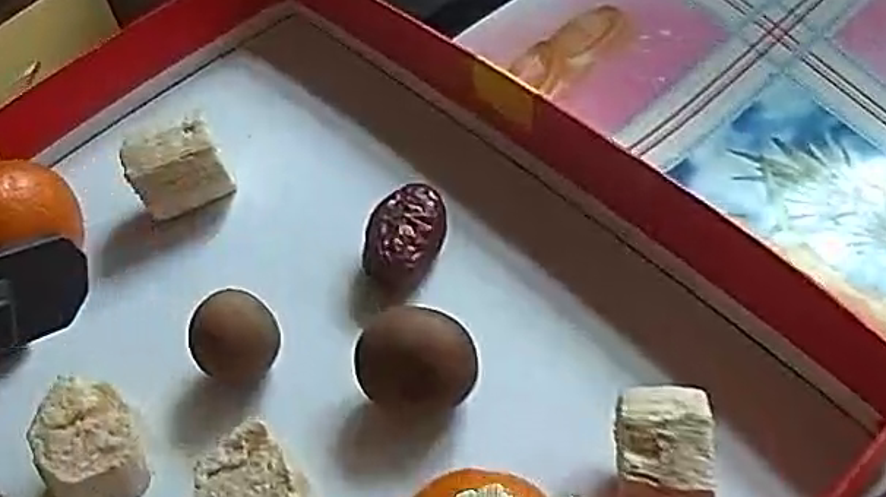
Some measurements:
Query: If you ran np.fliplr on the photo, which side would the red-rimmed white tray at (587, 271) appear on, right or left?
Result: Left
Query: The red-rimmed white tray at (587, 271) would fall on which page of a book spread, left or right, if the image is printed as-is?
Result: Right
